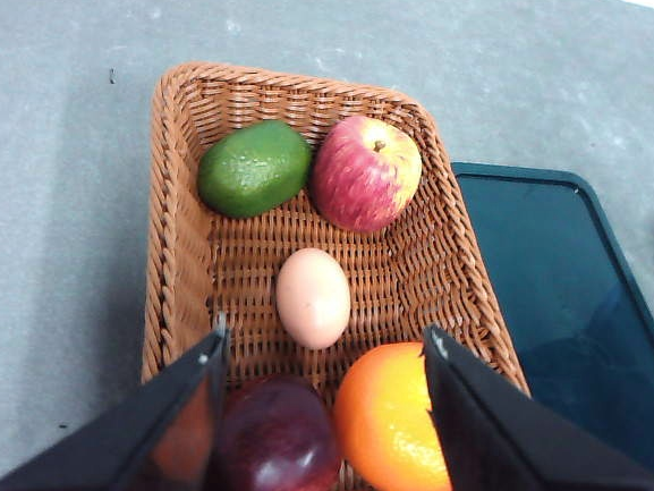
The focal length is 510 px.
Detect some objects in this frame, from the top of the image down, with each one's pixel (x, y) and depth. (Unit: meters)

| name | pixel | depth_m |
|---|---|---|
| green avocado | [258, 167] | 0.310 |
| red apple | [366, 171] | 0.317 |
| brown wicker basket | [426, 268] | 0.344 |
| brown egg | [313, 291] | 0.292 |

